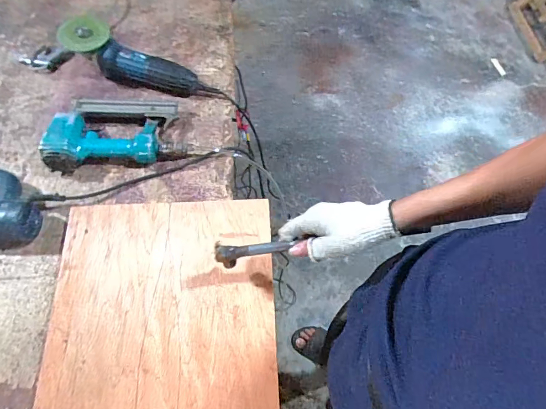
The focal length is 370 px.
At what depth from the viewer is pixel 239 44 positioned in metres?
1.860

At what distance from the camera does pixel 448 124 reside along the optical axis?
165.6 cm

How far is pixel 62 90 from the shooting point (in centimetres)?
77.1

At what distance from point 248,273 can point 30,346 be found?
337 mm

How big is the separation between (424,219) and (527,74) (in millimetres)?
1734

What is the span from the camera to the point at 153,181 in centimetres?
68.4

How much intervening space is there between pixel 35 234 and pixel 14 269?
64 mm

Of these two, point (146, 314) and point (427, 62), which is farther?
point (427, 62)

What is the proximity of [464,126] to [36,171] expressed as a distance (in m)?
1.635

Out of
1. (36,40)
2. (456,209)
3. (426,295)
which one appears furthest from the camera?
(36,40)

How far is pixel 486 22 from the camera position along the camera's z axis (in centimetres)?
190.1

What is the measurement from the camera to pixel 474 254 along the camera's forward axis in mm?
348

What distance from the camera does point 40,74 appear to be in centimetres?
77.3

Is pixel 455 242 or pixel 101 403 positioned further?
pixel 101 403

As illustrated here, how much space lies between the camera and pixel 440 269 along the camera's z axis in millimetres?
363

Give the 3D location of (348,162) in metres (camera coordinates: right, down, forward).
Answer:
(0.316, -0.177, 1.561)

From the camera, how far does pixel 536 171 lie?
403mm

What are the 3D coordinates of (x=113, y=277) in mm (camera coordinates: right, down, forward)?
(-248, 113, 580)

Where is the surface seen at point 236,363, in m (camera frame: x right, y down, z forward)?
(-0.052, 0.226, 0.530)

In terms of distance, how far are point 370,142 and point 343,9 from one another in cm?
87.6

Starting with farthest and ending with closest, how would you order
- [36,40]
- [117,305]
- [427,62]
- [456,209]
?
[427,62] > [36,40] > [117,305] > [456,209]

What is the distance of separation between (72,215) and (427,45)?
1.855 metres

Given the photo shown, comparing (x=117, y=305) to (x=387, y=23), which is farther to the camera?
(x=387, y=23)
